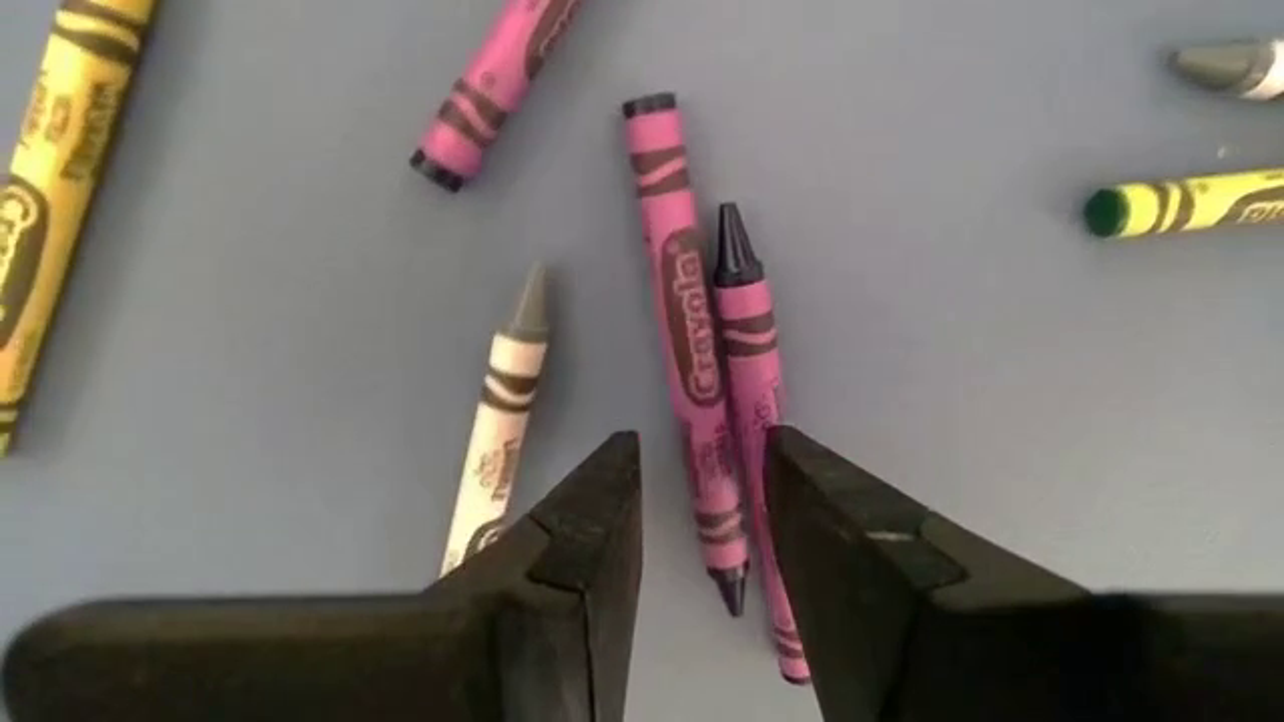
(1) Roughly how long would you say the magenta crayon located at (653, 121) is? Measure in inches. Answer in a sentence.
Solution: Judging from the image, the magenta crayon located at (653, 121) is about 3.6 in long.
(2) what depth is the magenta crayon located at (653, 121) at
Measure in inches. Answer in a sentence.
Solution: The magenta crayon located at (653, 121) is at a depth of 3.8 in.
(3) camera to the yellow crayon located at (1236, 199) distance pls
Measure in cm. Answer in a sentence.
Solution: In this image, the depth of the yellow crayon located at (1236, 199) is roughly 10.5 cm.
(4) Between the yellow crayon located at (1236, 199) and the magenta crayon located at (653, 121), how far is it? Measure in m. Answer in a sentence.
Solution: The distance separating the magenta crayon located at (653, 121) and the yellow crayon located at (1236, 199) is roughly 0.096 m.
